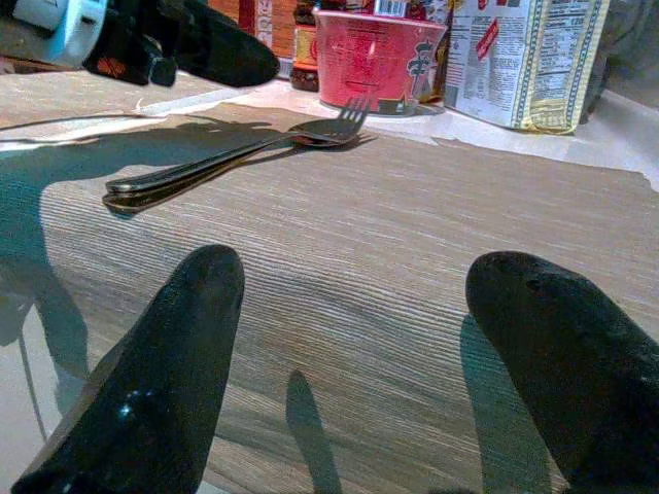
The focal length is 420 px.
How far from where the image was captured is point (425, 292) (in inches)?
5.22

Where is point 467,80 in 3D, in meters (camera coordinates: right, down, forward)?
(0.151, -0.176, 0.444)

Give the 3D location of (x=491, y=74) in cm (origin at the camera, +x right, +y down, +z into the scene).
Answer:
(16.3, -16.8, 40.9)

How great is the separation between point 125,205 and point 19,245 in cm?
6.2

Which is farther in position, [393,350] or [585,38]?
[585,38]

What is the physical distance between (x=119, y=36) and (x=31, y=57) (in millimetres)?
37

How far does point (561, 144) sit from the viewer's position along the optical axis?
367mm

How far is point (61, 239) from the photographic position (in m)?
0.17

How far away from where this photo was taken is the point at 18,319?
8.34 inches

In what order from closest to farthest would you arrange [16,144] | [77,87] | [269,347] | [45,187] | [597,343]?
1. [597,343]
2. [269,347]
3. [45,187]
4. [16,144]
5. [77,87]

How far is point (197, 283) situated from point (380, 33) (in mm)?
346

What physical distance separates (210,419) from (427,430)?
0.294 feet

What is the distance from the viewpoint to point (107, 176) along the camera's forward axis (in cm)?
19.4

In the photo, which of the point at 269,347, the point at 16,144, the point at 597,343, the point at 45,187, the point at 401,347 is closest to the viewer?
the point at 597,343

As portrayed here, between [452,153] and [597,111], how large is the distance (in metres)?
0.33

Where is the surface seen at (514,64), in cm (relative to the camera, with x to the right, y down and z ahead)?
(17.2, -16.5, 37.9)

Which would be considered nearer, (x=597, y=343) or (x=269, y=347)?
(x=597, y=343)

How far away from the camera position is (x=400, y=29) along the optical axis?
357 millimetres

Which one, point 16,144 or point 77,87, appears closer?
point 16,144

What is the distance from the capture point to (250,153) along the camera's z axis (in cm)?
23.9

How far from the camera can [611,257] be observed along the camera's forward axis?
0.16m

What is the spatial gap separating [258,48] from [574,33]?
0.30 metres

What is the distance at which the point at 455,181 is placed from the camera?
0.762 ft
